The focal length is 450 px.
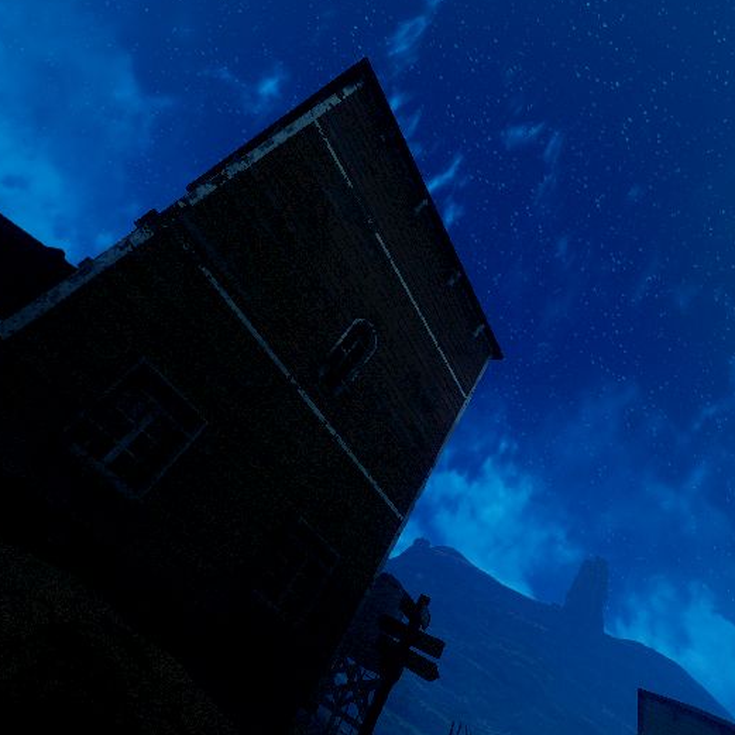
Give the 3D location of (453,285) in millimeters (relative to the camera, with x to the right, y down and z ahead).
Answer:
(2356, -2223, 12444)

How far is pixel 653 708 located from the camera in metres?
20.2

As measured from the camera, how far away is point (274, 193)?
829 cm

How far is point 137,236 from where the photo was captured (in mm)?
6492

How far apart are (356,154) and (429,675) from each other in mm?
10060

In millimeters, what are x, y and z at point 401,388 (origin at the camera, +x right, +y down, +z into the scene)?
(805, 505, 10643)

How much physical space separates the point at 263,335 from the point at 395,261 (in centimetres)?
417

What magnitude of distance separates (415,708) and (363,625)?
189ft

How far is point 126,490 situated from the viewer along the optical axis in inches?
241

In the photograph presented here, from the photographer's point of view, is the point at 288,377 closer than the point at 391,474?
Yes

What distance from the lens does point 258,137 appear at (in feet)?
41.5

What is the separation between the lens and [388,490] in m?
10.2

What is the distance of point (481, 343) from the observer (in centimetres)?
1343

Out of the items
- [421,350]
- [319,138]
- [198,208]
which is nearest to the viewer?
[198,208]

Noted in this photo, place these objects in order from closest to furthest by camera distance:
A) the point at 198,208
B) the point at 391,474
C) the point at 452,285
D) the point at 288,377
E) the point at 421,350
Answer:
1. the point at 198,208
2. the point at 288,377
3. the point at 391,474
4. the point at 421,350
5. the point at 452,285

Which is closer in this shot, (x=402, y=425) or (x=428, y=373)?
(x=402, y=425)

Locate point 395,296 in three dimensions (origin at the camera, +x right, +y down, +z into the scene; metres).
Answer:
(0.67, -1.64, 10.66)

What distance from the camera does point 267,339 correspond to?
26.3 ft

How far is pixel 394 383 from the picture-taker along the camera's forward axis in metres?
10.5

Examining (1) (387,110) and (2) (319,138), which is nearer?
(2) (319,138)

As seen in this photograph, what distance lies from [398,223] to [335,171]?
6.81ft

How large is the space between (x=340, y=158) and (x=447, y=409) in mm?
6581

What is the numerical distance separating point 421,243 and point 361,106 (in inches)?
128
